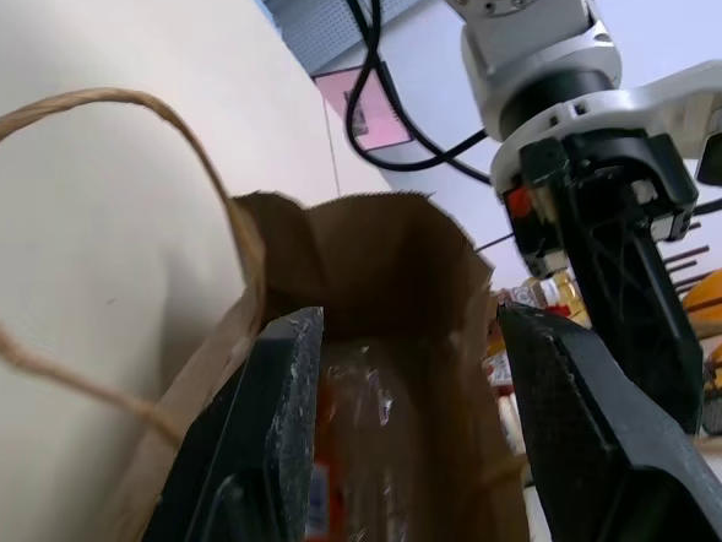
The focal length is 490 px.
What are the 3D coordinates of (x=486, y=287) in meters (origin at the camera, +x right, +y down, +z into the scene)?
(0.052, 0.007, 0.199)

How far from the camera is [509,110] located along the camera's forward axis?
0.208 metres

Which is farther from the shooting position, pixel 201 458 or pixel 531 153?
pixel 531 153

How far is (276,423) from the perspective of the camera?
65mm

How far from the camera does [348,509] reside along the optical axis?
0.206 meters

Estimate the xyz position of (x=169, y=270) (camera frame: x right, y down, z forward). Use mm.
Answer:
(-105, 0, 264)

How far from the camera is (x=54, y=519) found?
0.163 metres

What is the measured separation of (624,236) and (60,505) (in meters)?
0.214

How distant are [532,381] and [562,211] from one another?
10.2 centimetres

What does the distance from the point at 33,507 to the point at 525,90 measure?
240mm

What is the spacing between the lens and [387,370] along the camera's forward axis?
0.254 metres

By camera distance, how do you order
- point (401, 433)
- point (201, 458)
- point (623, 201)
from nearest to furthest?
point (201, 458)
point (623, 201)
point (401, 433)

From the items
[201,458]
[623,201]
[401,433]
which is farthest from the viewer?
[401,433]

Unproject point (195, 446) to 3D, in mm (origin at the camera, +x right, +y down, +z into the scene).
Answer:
(-22, 23, 63)

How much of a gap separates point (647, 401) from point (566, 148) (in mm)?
127

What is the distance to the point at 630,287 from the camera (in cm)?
15.0

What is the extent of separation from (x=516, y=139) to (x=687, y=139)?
64mm

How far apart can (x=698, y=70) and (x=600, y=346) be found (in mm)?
152

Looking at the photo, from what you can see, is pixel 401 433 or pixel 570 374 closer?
pixel 570 374

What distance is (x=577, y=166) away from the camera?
0.165 m

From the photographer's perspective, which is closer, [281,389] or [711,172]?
[281,389]

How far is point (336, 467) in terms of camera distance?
0.220 m

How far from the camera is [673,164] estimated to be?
0.535 feet
